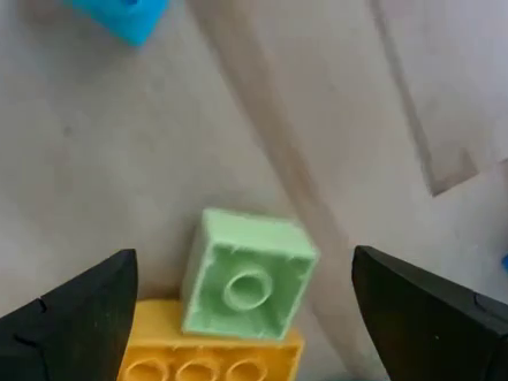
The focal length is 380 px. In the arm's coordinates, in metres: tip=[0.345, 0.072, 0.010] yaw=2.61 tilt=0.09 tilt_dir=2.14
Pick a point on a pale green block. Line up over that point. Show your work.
Pale green block: pixel (249, 276)
Spot straight below the gripper: (254, 269)
Offset right in the picture ≈ -0.002 m
Offset up in the picture ≈ -0.002 m
Picture right, in the arm's axes = (cos(yaw), sin(yaw)) = (cos(2.61), sin(2.61)) = (-0.862, 0.507)
Picture up, in the arm's axes = (-sin(yaw), cos(yaw)) = (-0.507, -0.862)
Move = offset right * picture right + offset up * picture up = -0.002 * (-0.862, 0.507) + (-0.002) * (-0.507, -0.862) = (0.003, 0.001) m
New position = tip + move = (0.345, 0.072) + (0.003, 0.001) = (0.348, 0.073) m
Distance to move = sqrt(0.003^2 + 0.001^2) = 0.003 m
Lined up before moving (within 0.02 m)? 0.003 < 0.02, so yes
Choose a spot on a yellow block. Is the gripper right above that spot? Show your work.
Yellow block: pixel (210, 371)
Spot straight below the gripper: (254, 269)
Offset right in the picture ≈ -0.014 m
Offset up in the picture ≈ -0.036 m
Picture right, in the arm's axes = (cos(yaw), sin(yaw)) = (cos(2.61), sin(2.61)) = (-0.862, 0.507)
Picture up, in the arm's axes = (-sin(yaw), cos(yaw)) = (-0.507, -0.862)
Move = offset right * picture right + offset up * picture up = -0.014 * (-0.862, 0.507) + (-0.036) * (-0.507, -0.862) = (0.030, 0.024) m
New position = tip + move = (0.345, 0.072) + (0.030, 0.024) = (0.375, 0.096) m
Distance to move = sqrt(0.030^2 + 0.024^2) = 0.038 m
Lined up (within 0.02 m)? 0.038 >= 0.02, so no
